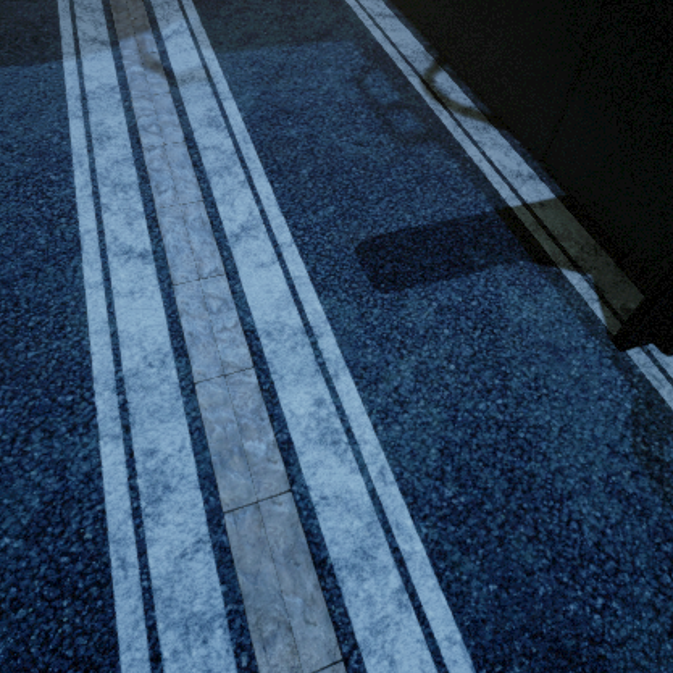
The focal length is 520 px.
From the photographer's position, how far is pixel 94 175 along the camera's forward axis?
6550 mm

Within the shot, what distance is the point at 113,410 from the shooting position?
466 centimetres

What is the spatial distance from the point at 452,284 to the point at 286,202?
229cm

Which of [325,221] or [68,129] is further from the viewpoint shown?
[68,129]

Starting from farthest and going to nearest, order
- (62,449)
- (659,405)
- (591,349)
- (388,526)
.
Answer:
1. (591,349)
2. (659,405)
3. (62,449)
4. (388,526)

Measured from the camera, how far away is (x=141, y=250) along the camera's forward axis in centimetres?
584

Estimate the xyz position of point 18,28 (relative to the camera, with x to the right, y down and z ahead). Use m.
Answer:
(-5.11, -4.99, 8.66)

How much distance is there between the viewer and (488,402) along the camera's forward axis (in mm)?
4786

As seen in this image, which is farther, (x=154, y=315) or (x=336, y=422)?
(x=154, y=315)

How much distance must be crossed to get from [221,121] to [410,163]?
2722 millimetres

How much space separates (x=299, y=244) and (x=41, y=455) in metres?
3.24

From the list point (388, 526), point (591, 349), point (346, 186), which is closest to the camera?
point (388, 526)

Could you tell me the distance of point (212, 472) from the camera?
4.37 m

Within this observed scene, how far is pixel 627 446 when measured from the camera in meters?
4.55

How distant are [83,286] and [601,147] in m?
5.99

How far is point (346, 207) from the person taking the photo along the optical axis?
250 inches

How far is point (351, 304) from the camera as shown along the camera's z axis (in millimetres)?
5447

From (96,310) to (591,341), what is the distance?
16.6 feet

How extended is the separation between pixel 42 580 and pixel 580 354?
5023 millimetres

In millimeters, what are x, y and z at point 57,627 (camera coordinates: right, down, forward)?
(-1900, 1992, 3691)

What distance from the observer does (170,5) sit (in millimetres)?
9409

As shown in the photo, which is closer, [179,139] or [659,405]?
[659,405]

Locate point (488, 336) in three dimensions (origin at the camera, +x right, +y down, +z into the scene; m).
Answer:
(1.58, 0.00, 5.25)
